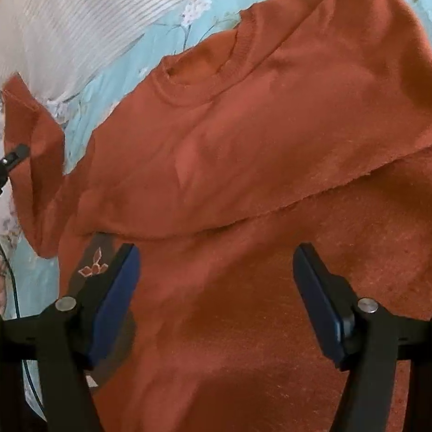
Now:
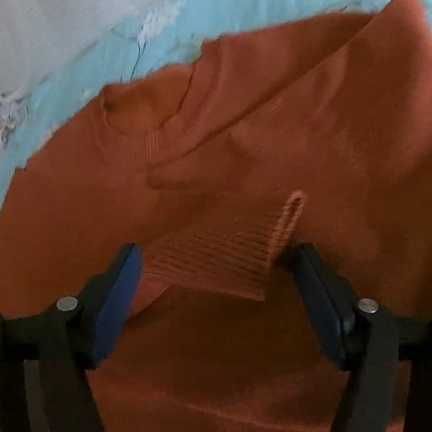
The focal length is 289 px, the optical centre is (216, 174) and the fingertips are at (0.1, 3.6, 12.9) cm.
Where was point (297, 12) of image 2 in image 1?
out of view
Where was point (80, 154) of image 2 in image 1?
[149, 108]
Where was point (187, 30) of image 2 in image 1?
[222, 10]
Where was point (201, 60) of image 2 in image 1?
[242, 23]
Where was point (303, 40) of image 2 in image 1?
out of view
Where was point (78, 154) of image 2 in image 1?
[146, 110]
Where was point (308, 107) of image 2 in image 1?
[317, 29]
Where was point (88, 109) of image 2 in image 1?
[150, 77]
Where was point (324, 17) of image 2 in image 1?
out of view
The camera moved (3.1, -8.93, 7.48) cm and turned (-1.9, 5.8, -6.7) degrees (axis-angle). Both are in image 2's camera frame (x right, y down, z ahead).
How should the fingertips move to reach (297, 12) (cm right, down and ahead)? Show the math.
Same point in image 1: out of view, so can't triangulate
Depth by eye ≈ 20.3 cm
Right of the camera ≈ 6.6 cm
Down from the camera ≈ -13.2 cm
From the fingertips = (right, down, depth) - fingertips = (6.6, -13.2, 20.3) - (0.1, 3.6, 12.9) = (6.5, -16.8, 7.4) cm
Would the fingertips close on that exact spot? no
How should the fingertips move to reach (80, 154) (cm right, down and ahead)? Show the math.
Same point in image 1: (149, 108)
Lens distortion: significant, but it mostly cancels in the depth
With the camera's turn undone = (149, 108) rotated by (1.9, -5.8, 6.7) degrees = (126, 86)
Shift in y = 86 - 154 = -68 px
Pixels from centre = 86 - 174 = -88 px
Depth = (focal length × move down - pixels from centre × move ahead) / shift = (289 × (-8.93) - (-88) × 7.48) / (-68) = (-2580.77 - (-658.24)) / (-68) = -1922.53 / (-68) = 28.3 cm
Right of the camera ≈ -14.6 cm
Down from the camera ≈ -2.1 cm
From the fingertips = (right, down, depth) - fingertips = (-14.6, -2.1, 28.3) - (0.1, 3.6, 12.9) = (-14.7, -5.7, 15.4) cm
Would the fingertips close on that exact spot? no
